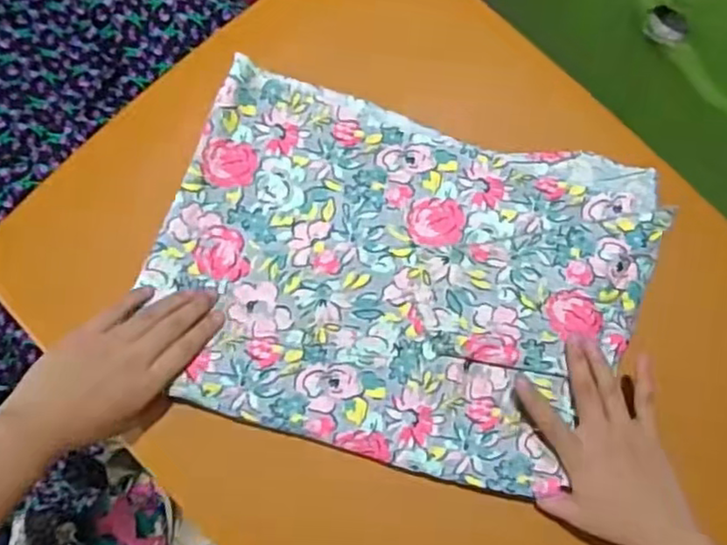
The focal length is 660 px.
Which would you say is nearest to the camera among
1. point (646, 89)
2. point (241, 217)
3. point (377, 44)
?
point (241, 217)

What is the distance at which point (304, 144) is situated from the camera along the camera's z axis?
561mm

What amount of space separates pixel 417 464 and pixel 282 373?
0.403 ft

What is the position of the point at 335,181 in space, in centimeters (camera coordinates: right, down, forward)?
(-2.2, -7.4, 54.8)

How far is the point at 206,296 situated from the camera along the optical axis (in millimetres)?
520

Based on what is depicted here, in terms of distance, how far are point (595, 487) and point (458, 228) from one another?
222mm

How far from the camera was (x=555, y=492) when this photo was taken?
0.475m

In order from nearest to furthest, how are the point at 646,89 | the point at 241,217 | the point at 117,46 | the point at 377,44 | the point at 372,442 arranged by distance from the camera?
1. the point at 372,442
2. the point at 241,217
3. the point at 377,44
4. the point at 117,46
5. the point at 646,89

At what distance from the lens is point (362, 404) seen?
0.496m

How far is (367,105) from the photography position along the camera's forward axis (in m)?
0.580

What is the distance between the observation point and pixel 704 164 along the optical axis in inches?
40.77

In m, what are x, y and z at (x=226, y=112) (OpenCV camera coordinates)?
(-0.111, -0.130, 0.557)

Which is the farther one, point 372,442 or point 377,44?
point 377,44

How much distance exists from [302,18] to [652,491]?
483 millimetres

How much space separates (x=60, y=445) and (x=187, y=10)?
462mm

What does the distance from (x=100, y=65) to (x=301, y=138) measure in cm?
27.8

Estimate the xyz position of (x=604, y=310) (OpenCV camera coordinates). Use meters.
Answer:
(0.190, 0.030, 0.509)

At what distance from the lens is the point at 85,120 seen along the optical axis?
0.652 meters

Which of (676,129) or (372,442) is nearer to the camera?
(372,442)

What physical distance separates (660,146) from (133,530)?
1.131 meters

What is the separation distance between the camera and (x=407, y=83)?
2.061ft

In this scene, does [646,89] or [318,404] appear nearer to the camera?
[318,404]

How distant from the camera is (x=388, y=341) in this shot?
517 millimetres
